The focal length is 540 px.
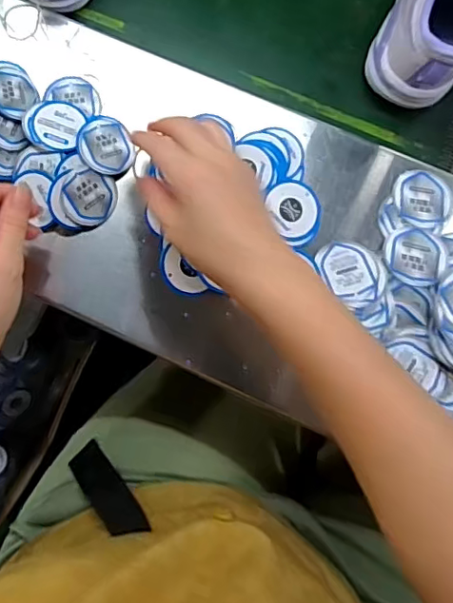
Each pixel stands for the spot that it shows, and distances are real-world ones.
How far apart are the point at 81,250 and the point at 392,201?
264mm

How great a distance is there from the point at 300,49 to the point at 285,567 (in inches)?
15.94

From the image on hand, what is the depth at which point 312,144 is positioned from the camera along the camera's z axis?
1.542 ft

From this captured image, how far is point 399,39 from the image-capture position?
453mm

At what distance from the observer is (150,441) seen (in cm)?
55.7

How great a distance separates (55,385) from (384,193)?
0.594 meters

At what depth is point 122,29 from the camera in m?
0.463

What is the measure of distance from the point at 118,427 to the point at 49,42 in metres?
0.375

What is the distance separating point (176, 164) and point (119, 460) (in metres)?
0.324

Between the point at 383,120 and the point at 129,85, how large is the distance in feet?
0.774

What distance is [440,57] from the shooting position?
41.6 centimetres

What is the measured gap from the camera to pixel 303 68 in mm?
490

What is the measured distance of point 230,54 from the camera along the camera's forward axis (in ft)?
1.580

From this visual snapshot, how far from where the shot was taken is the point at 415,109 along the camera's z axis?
1.644ft

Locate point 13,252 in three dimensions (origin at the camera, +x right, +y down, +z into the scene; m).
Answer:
(-0.139, -0.033, 0.338)

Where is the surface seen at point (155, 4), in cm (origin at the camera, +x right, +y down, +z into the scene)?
(-6.7, -28.6, 46.8)

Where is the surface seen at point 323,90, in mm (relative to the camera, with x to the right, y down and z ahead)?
(89, -200, 494)

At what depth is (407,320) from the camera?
457mm
